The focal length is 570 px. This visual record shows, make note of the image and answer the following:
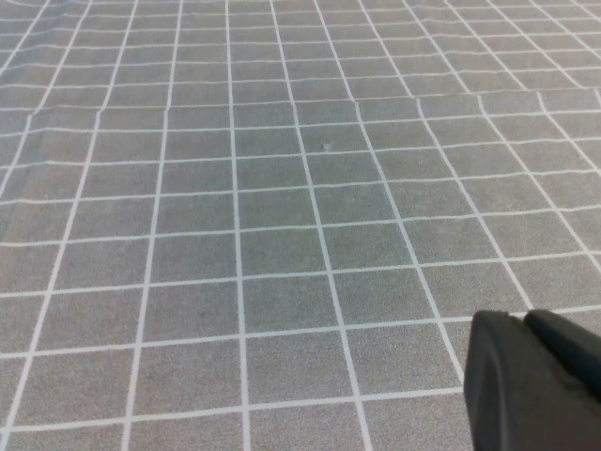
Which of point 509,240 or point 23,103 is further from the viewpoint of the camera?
point 23,103

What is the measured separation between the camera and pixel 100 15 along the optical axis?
59.5cm

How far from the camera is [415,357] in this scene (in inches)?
10.21

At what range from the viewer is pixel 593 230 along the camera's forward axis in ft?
1.062

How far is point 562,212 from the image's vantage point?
336 millimetres

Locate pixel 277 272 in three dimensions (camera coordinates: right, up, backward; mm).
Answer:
(-10, -21, -302)

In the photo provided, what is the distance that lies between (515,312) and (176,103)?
0.976 ft

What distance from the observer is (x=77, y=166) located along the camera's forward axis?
1.248 ft

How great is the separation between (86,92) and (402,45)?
0.279 metres

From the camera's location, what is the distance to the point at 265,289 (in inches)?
11.53

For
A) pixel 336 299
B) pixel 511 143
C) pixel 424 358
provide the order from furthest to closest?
1. pixel 511 143
2. pixel 336 299
3. pixel 424 358

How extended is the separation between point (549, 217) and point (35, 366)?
0.285 metres

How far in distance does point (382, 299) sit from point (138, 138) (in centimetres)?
22.1

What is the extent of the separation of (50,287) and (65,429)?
0.088m

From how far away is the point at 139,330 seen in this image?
0.274 metres

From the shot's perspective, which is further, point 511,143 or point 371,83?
point 371,83

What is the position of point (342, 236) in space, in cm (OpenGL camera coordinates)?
(2.6, -0.2, -32.4)

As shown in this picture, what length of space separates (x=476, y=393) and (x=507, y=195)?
0.264 metres

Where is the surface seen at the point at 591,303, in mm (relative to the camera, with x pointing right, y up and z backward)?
(145, -35, -282)

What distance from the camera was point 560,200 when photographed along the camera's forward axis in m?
0.346

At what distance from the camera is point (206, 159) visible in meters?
0.385

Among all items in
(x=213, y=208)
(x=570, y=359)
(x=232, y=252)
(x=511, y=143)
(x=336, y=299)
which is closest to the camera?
(x=570, y=359)

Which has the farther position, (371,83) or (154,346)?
(371,83)
